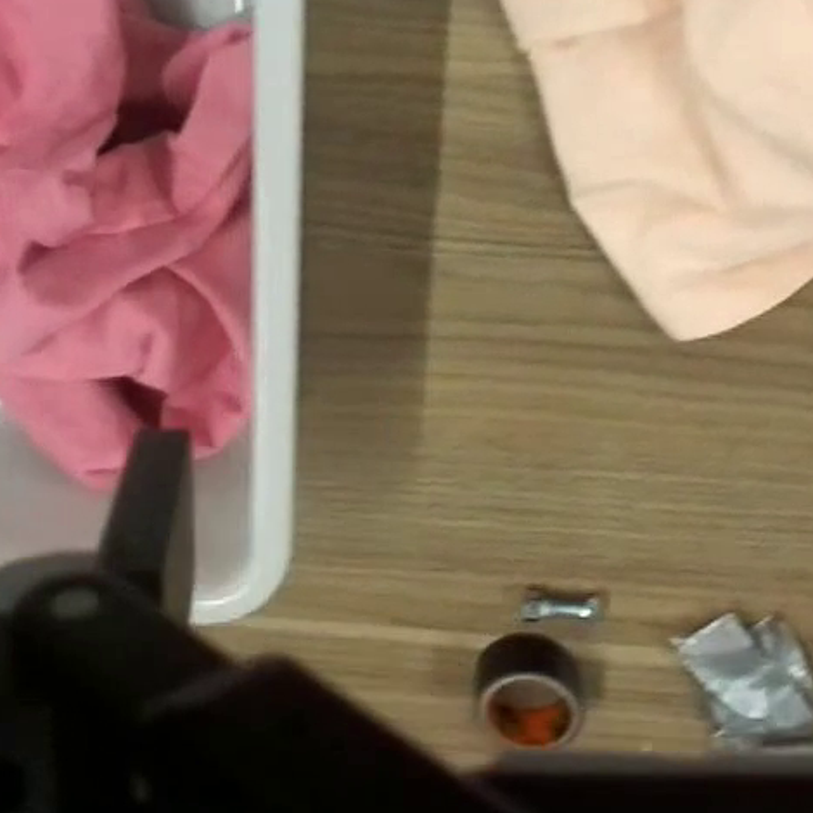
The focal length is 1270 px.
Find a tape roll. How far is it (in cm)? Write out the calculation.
Position in the image: (526, 668)
Opposite edges: (474, 691), (583, 691)
Apparent size = 583 − 474 = 109 px
True size ≈ 4.9 cm
Distance from the camera = focal length × true size ÷ apparent size = 1270 × 4.9 ÷ 109 = 57.1 cm
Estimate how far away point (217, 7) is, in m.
0.482
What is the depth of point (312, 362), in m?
0.547
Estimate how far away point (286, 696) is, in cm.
9.4
